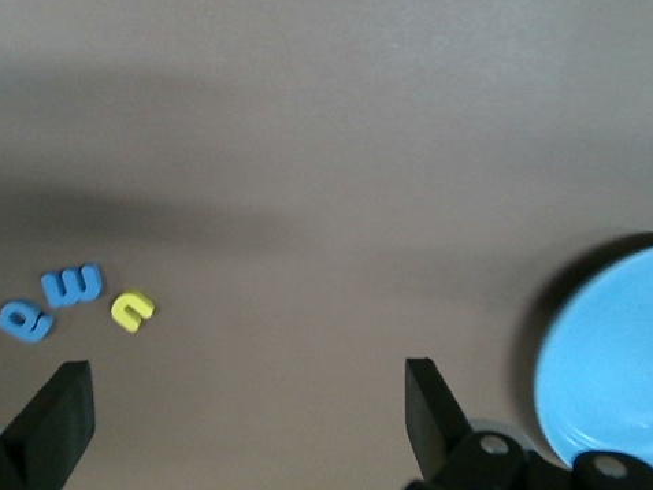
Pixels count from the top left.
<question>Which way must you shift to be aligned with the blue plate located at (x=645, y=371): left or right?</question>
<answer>Right</answer>
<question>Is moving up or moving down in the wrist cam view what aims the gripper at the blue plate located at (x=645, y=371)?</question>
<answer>Down</answer>
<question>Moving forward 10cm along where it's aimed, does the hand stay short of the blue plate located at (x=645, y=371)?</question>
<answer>Yes</answer>
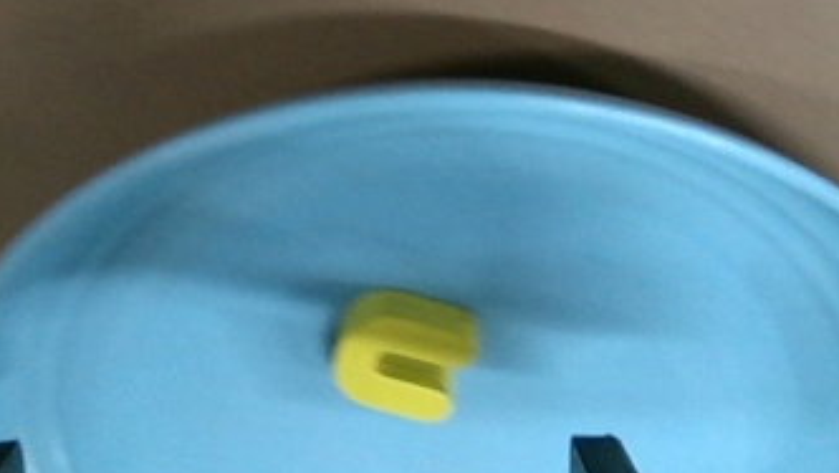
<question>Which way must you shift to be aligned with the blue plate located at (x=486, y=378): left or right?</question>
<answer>Right</answer>
